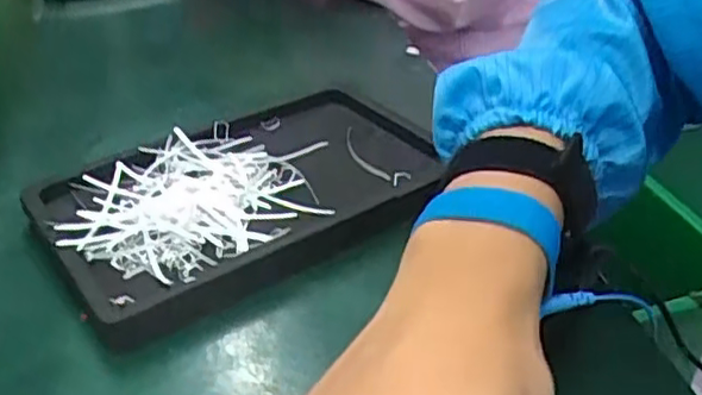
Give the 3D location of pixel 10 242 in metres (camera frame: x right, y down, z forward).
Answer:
(-0.205, 0.027, 0.448)

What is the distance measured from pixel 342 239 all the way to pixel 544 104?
14.7 cm

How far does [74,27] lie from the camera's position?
842mm

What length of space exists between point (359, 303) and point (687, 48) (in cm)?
20.4

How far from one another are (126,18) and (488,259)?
701mm

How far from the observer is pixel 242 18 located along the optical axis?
2.824 feet

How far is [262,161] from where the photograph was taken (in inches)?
18.85

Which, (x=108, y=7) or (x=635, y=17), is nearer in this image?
(x=635, y=17)

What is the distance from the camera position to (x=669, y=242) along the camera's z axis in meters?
0.77

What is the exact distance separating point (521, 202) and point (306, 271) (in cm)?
15.0

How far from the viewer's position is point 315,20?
2.695 ft

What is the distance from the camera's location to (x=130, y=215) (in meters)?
0.44

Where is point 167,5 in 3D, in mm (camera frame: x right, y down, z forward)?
(-213, -223, 864)

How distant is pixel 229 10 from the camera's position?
2.833 ft

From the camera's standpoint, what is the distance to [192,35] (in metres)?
0.89

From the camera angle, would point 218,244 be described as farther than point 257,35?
No

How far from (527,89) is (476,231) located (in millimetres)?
82

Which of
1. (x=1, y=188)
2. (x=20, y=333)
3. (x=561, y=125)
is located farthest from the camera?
(x=1, y=188)

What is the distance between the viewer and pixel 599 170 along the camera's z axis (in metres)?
0.34

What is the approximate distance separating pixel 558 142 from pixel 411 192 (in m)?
0.13

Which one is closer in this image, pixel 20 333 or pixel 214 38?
pixel 20 333

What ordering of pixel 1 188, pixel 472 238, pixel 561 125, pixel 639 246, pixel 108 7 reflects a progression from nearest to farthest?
pixel 472 238 < pixel 561 125 < pixel 1 188 < pixel 639 246 < pixel 108 7

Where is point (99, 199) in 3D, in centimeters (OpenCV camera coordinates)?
(-15.4, 0.1, 45.4)
